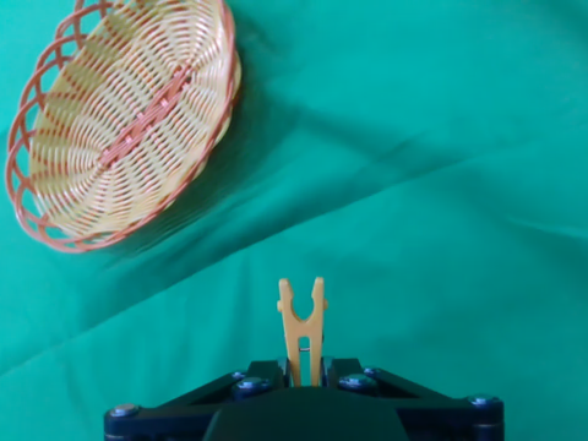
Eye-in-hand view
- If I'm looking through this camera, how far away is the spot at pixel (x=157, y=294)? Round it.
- 39 cm
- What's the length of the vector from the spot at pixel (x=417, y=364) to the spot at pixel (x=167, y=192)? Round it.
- 18 cm
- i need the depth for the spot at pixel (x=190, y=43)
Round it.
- 35 cm
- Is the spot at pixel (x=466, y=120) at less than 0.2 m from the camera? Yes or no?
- no
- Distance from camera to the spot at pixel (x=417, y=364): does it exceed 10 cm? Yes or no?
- yes
